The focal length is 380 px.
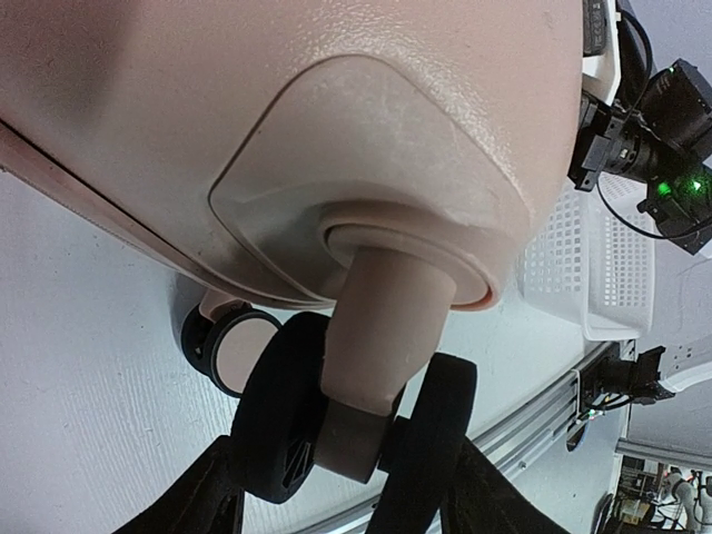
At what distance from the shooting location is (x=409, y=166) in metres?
0.062

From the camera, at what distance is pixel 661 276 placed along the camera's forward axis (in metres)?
0.589

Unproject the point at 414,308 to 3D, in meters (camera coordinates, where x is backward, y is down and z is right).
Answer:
(-0.070, 0.009, 0.012)

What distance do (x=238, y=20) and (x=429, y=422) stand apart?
0.256ft

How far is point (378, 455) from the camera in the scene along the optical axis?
0.239 ft

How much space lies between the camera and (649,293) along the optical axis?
523 millimetres

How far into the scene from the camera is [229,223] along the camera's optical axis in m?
0.077

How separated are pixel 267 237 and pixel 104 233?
0.193 meters

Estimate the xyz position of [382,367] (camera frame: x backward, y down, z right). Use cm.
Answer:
(-6.9, 2.0, 0.7)

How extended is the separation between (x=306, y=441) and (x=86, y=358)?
203mm

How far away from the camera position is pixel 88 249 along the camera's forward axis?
0.675ft

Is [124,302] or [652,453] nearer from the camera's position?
[124,302]

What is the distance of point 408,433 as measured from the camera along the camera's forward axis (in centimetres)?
6.9

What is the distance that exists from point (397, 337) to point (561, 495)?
0.703 m

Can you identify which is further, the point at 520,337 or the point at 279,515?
the point at 520,337

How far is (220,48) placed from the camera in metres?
0.049

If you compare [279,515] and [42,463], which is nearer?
[42,463]

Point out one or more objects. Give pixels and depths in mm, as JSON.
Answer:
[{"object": "wheel", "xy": [284, 413], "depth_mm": 71}]
